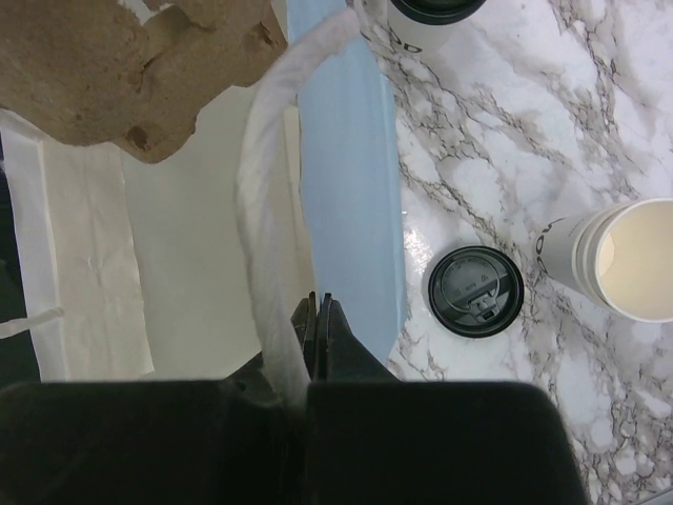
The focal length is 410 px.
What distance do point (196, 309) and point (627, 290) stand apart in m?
0.310

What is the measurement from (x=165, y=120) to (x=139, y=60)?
1.7 centimetres

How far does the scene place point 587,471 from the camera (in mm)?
446

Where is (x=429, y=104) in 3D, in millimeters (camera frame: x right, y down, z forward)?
(92, -153, 421)

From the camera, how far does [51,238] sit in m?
0.217

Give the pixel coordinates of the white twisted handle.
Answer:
[257, 200]

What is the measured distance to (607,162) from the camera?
418mm

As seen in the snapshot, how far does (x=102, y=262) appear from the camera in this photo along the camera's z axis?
0.236 metres

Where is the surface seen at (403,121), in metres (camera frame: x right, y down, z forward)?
(0.066, -0.137, 0.424)

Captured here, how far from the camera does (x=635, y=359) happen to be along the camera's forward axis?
0.433 metres

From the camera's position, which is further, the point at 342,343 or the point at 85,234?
the point at 85,234

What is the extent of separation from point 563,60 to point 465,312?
0.273 metres

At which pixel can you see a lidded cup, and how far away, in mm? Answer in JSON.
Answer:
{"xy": [426, 17], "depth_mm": 310}

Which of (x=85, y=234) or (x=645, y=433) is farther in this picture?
(x=645, y=433)

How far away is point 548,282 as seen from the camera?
0.431 m

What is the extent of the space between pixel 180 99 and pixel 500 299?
0.388 metres

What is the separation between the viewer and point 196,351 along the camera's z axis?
265 millimetres

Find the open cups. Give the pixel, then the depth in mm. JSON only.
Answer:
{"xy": [620, 259], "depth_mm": 329}

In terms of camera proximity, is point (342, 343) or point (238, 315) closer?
point (342, 343)

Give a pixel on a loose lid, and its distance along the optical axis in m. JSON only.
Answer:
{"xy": [474, 290], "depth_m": 0.424}

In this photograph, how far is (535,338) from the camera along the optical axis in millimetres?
436
